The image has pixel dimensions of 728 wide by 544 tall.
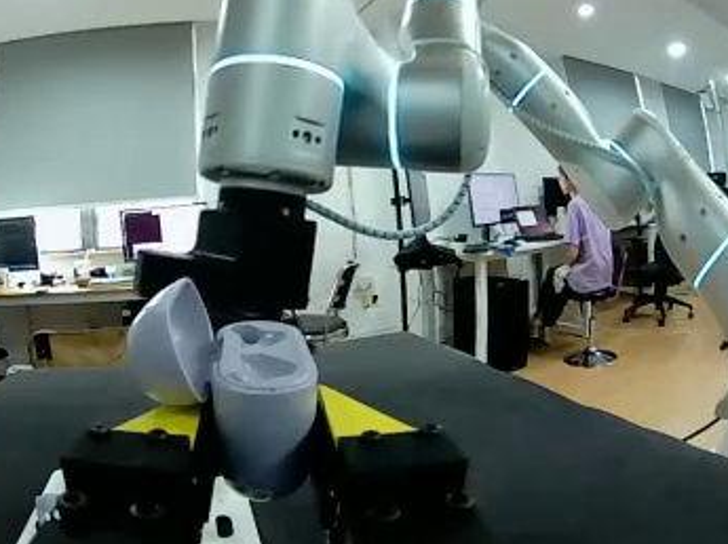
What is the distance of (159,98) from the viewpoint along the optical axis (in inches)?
97.48

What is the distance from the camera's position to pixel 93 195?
2.371 metres

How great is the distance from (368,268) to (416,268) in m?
0.668

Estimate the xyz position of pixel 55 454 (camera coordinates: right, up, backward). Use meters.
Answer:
(-0.272, -0.183, -0.317)

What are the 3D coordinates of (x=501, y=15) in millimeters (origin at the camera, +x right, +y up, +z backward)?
(1146, 1864, -2869)

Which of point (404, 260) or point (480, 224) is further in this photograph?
point (480, 224)

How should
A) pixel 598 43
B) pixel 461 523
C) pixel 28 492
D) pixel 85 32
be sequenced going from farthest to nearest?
pixel 598 43
pixel 85 32
pixel 28 492
pixel 461 523

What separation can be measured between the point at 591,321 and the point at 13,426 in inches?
108.24

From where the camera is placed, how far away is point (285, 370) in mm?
116

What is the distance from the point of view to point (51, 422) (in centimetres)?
38.2

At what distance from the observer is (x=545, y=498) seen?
10.49 inches

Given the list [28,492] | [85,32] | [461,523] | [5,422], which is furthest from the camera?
[85,32]

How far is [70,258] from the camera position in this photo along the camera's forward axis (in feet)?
7.680

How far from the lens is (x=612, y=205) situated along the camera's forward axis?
0.597m

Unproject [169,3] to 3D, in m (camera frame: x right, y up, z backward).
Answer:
(-1.138, 1.673, -2.193)

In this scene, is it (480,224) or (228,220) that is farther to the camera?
(480,224)

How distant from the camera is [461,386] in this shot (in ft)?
1.651

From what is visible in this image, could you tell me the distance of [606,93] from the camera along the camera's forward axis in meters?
3.934

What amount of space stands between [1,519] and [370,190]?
2.923 m

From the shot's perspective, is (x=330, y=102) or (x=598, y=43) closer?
(x=330, y=102)

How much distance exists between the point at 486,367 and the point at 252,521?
0.377 m

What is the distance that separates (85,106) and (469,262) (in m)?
2.658

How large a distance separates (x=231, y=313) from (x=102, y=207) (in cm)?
267.0
